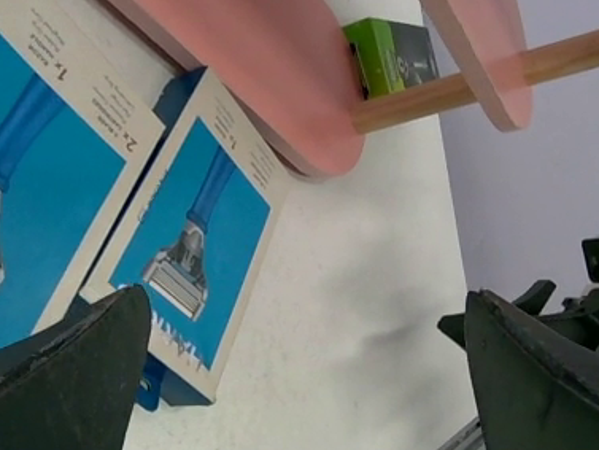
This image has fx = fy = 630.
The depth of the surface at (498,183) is 0.935 m.
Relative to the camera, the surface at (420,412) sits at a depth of 0.692 m.
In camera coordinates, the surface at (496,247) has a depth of 0.936 m.
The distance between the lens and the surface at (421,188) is 0.812 m.
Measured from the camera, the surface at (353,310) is 0.602 m away.
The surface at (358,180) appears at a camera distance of 0.659 m.
